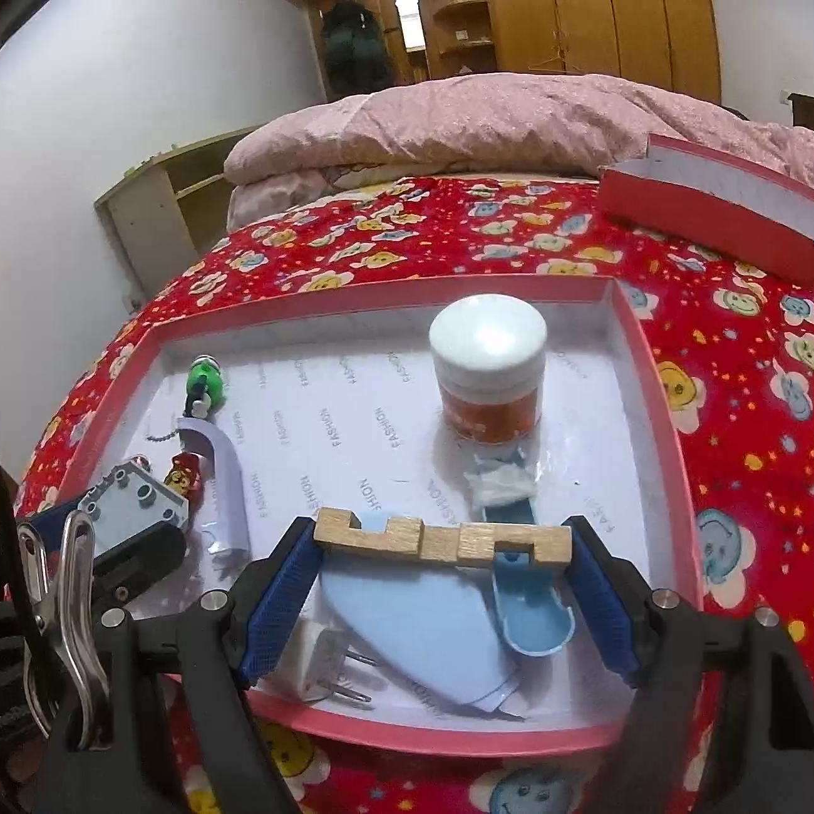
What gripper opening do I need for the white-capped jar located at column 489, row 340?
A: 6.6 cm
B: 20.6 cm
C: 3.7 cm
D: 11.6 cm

C

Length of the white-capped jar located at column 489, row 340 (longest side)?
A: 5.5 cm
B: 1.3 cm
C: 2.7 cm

A

